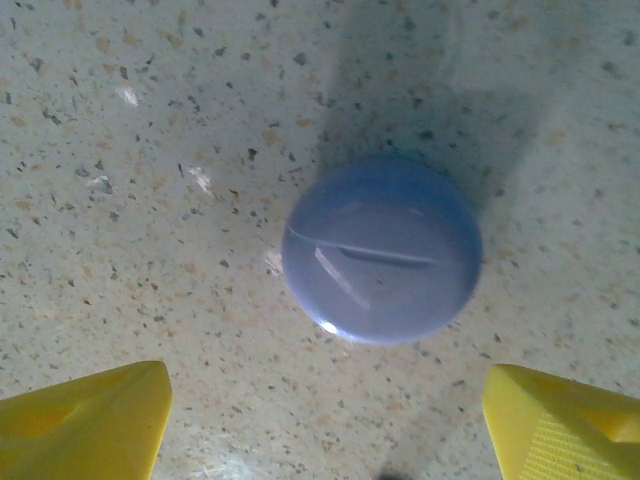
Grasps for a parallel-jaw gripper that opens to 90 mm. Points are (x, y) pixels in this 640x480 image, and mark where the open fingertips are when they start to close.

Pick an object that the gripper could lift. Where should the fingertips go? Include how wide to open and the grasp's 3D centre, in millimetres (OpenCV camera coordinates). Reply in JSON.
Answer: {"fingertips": [[250, 246], [519, 238]], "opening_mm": 71, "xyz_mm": [16, 1, 104]}

